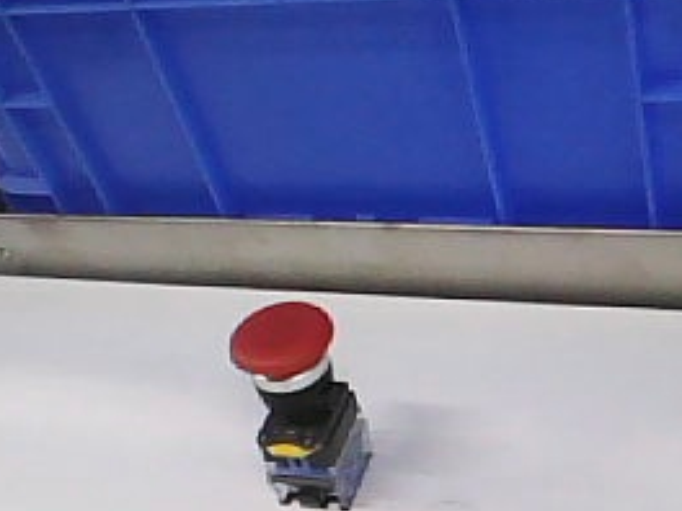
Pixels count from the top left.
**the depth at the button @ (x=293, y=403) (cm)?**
45.4 centimetres

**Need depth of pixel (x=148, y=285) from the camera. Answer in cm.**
63.4 centimetres

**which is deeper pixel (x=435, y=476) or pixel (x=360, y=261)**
Pixel (x=360, y=261)

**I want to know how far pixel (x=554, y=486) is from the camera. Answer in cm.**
46.5 centimetres

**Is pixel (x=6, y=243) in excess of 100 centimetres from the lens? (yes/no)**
No

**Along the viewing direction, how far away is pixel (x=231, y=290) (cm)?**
61.4 centimetres

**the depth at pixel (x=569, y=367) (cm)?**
51.5 centimetres

